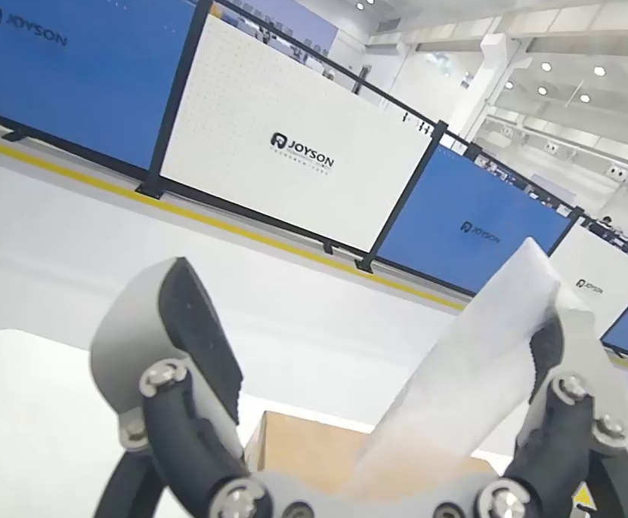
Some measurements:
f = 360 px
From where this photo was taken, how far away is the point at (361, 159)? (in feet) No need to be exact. 8
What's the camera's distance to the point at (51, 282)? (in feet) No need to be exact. 5
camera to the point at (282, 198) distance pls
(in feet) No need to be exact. 8
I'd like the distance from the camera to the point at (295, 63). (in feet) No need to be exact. 7
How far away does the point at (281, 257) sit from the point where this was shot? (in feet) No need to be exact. 8
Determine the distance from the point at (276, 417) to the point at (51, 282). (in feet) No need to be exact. 5
